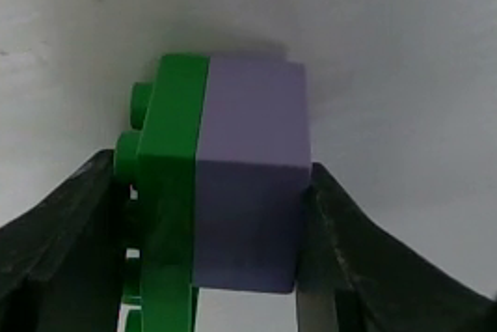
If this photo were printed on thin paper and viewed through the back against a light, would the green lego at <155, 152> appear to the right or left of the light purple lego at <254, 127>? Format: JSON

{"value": "right"}

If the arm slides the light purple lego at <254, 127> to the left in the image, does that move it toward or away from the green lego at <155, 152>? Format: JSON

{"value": "toward"}

